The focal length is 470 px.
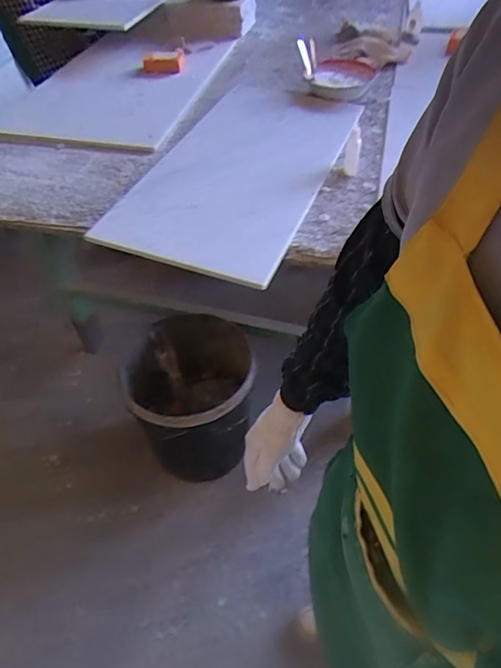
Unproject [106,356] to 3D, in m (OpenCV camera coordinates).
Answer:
(-0.495, 0.077, 1.615)

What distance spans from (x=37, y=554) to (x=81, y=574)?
12.8 centimetres

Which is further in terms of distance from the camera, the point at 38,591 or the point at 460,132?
the point at 38,591

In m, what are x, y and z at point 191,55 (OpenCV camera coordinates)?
(-0.149, -0.698, 1.180)

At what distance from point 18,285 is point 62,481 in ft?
2.670

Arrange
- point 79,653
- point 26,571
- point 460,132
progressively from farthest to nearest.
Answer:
point 26,571
point 79,653
point 460,132

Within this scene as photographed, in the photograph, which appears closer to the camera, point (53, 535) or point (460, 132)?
point (460, 132)

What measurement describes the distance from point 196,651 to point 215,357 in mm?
684

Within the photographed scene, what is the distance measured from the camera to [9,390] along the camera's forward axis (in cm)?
147.1

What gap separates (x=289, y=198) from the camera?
797 millimetres

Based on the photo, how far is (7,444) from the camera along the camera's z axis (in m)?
1.361

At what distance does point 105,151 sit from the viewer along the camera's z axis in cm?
91.7

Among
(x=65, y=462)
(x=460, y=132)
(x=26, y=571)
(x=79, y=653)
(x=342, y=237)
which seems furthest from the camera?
(x=65, y=462)

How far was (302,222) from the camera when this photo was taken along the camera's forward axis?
770 millimetres

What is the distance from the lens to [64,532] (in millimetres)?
1210

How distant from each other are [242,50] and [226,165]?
22.00 inches

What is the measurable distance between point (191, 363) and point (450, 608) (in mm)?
1072

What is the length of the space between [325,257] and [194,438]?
0.583m

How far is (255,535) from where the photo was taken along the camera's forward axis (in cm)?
121.5

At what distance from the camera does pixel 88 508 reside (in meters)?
1.253

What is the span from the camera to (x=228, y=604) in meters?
1.109

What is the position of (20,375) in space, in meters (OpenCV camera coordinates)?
(-0.741, 0.133, 1.518)

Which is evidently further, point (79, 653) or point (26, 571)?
point (26, 571)
